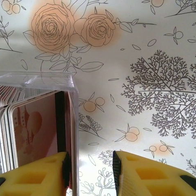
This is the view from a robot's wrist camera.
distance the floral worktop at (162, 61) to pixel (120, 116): 0.06 meters.
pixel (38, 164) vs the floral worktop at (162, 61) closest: Pixel (38, 164).
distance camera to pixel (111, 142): 0.15 meters.
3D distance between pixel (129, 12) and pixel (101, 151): 0.13 meters.
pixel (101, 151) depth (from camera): 0.16 meters.
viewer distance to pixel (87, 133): 0.16 meters.
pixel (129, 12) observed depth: 0.13 meters.
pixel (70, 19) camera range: 0.13 meters.
